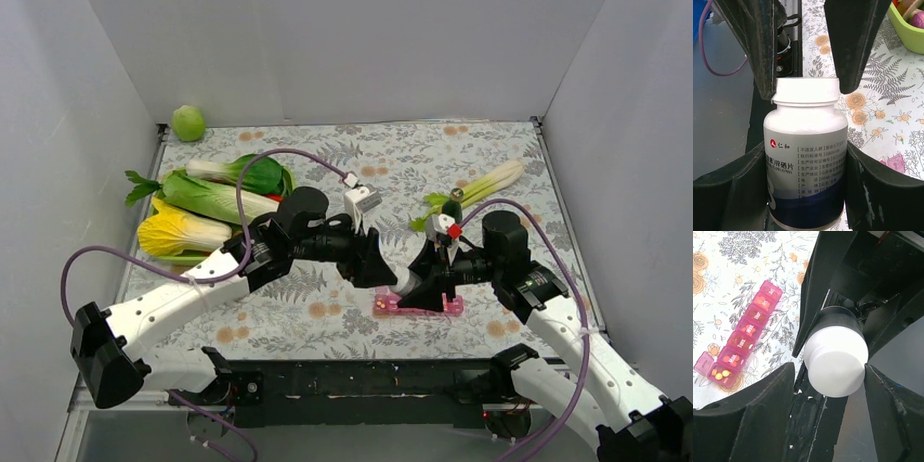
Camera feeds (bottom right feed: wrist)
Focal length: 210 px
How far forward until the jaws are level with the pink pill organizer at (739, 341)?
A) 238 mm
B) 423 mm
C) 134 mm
C) 134 mm

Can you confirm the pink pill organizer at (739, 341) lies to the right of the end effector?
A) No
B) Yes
A) No

